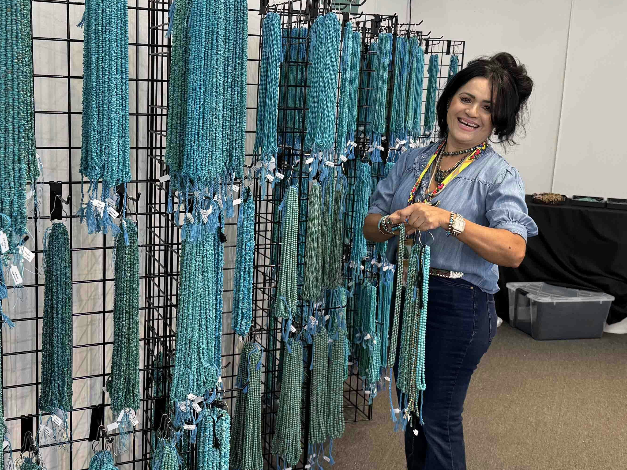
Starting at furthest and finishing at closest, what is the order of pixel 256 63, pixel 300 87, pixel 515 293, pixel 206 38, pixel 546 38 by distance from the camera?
pixel 546 38 → pixel 515 293 → pixel 256 63 → pixel 300 87 → pixel 206 38

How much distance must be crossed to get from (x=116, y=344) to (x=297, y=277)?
1.04m

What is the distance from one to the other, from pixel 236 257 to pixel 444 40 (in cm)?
381

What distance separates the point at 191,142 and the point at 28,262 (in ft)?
1.77

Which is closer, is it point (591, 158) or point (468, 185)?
point (468, 185)

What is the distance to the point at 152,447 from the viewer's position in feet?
7.66

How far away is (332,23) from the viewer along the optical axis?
2642 mm

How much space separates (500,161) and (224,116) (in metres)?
1.01

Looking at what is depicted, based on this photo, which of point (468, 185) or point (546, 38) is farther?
point (546, 38)

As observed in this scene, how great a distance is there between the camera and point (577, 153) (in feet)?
23.4

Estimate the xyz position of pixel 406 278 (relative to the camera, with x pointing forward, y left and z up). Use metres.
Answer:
(2.49, -0.30, -0.14)

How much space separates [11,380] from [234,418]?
112cm

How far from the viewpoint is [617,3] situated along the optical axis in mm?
6856

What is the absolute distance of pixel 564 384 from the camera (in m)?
4.87

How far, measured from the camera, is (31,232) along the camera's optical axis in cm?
220

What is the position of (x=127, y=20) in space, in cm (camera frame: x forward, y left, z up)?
(174, 44, 51)

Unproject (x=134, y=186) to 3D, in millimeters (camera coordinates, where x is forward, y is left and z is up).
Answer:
(2656, 649, 177)

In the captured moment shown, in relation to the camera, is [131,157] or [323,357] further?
[323,357]

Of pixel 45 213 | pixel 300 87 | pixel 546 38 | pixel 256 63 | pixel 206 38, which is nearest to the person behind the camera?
pixel 206 38

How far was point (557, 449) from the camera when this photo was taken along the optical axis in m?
3.91

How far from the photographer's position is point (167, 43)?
7.79 ft

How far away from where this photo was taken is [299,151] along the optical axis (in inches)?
114

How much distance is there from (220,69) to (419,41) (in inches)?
79.6
